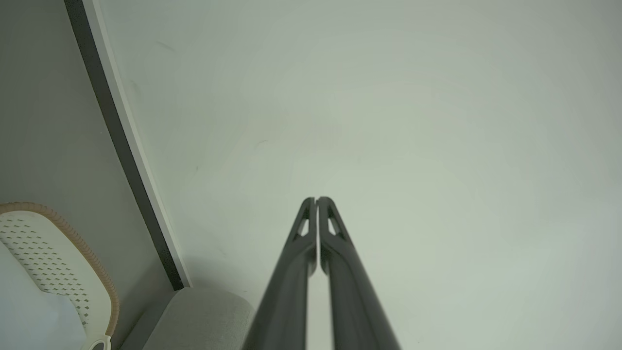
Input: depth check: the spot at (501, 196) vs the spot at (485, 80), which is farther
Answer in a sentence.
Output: When the spot at (501, 196) and the spot at (485, 80) are compared by camera distance, the farther is the spot at (501, 196).
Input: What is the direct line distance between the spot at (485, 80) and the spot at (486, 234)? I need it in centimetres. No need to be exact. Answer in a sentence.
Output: distance from the spot at (485, 80) to the spot at (486, 234) is roughly 45 cm
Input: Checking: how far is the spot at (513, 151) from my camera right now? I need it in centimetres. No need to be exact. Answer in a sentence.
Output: The spot at (513, 151) has a depth from the camera of 57 cm.
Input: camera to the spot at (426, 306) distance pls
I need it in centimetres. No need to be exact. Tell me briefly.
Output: The depth of the spot at (426, 306) is 87 cm.
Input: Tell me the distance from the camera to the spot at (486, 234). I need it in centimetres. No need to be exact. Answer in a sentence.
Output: From the lens, the spot at (486, 234) is about 70 cm away.
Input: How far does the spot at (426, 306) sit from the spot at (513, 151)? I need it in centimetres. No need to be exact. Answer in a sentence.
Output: The spot at (426, 306) lies at a distance from the spot at (513, 151) of about 62 cm.
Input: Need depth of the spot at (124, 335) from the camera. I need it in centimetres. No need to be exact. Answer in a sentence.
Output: The spot at (124, 335) has a depth from the camera of 61 cm.
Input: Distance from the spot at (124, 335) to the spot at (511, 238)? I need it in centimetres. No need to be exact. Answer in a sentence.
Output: The distance from the spot at (511, 238) to the spot at (124, 335) is 114 cm.
